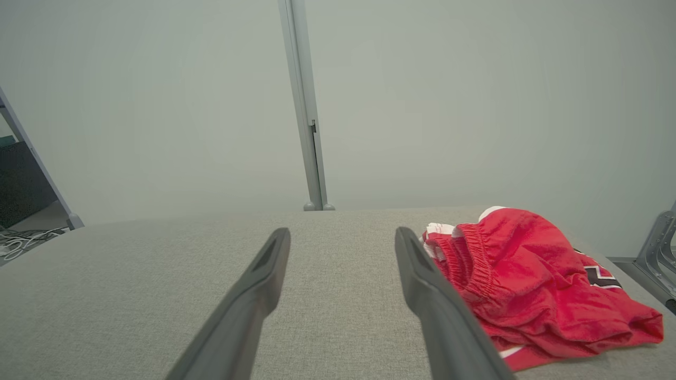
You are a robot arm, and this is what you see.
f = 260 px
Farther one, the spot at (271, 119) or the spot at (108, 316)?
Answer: the spot at (271, 119)
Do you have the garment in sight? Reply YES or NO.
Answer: YES
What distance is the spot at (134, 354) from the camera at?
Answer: 10.6 inches
